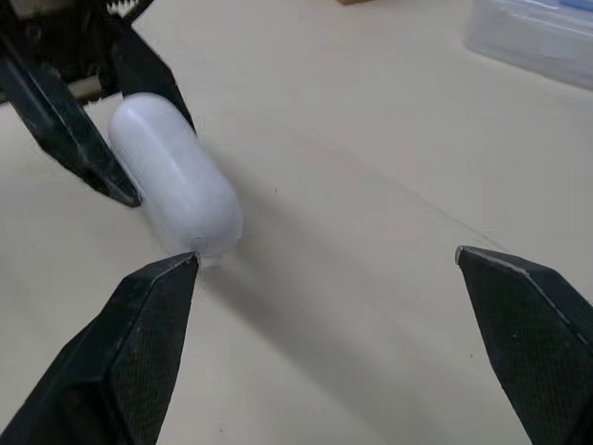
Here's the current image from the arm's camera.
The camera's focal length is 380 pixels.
Seen from the camera, the point at (x=178, y=141) lies at a depth of 4.6 inches.
Seen from the camera, the point at (x=79, y=12) lies at a depth of 5.3 inches.
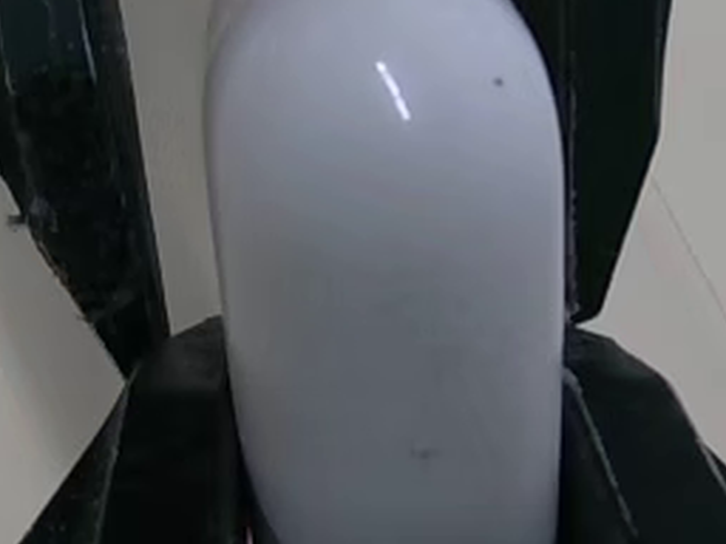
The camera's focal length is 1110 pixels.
Seen from the camera, the point at (x=537, y=111) lies at a depth of 2.6 inches.
Seen from the camera, the point at (x=148, y=491) lies at a depth of 2.7 inches.
